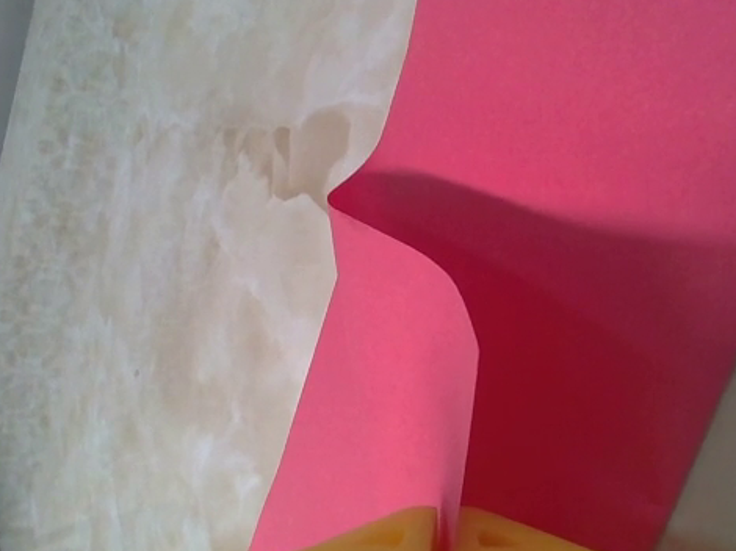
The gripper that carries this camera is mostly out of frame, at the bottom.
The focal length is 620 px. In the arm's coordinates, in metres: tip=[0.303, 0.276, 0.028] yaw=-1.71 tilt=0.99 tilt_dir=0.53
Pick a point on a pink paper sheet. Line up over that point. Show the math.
Pink paper sheet: at (619, 99)
Spot straight below the gripper: (512, 527)
Offset right in the image ~ 0.030 m
Offset up in the image ~ 0.066 m
Image right, in the arm's axes = (cos(yaw), sin(yaw)) = (cos(-1.71), sin(-1.71)) = (-0.139, -0.990)
Image up, in the arm's axes = (-sin(yaw), cos(yaw)) = (0.990, -0.139)
Move = offset right * image right + offset up * image up = 0.030 * (-0.139, -0.990) + 0.066 * (0.990, -0.139) = (0.061, -0.039) m
New position = tip + move = (0.303, 0.276) + (0.061, -0.039) = (0.364, 0.237) m
Distance to move = sqrt(0.061**2 + (-0.039)**2) = 0.072 m
Lined up before moving (within 0.02 m)? 0.072 >= 0.02, so no
